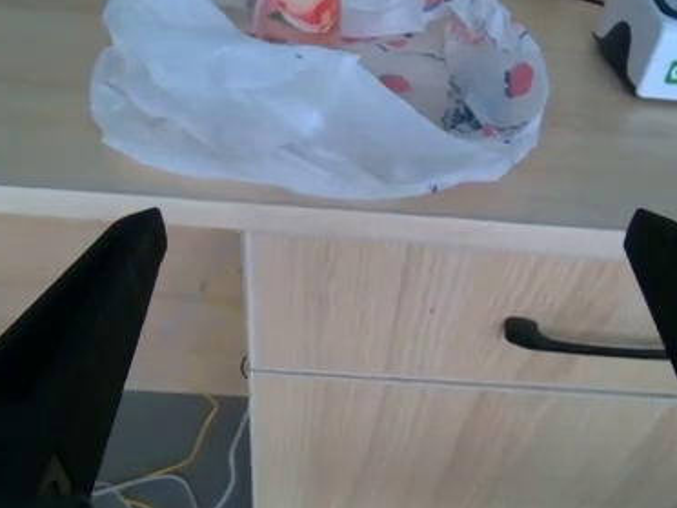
<question>Give me the range from the camera to the point at (468, 505).</question>
<answer>21.0 inches, roughly.</answer>
<question>Tell me if the point at (130, 164) is nearer to the camera than 20 inches. Answer yes or no.</question>
<answer>Yes.</answer>
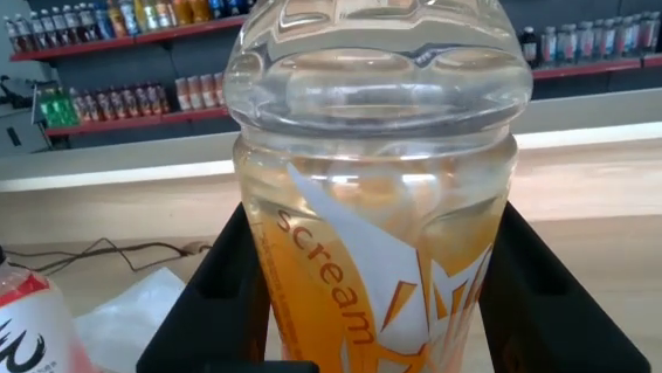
<question>Give me the range from the camera to the point at (186, 258).</question>
<answer>22.3 inches, roughly.</answer>
<question>Tell me if the point at (184, 48) is nearer to the camera than 50 inches. Answer yes or no.</question>
<answer>No.</answer>
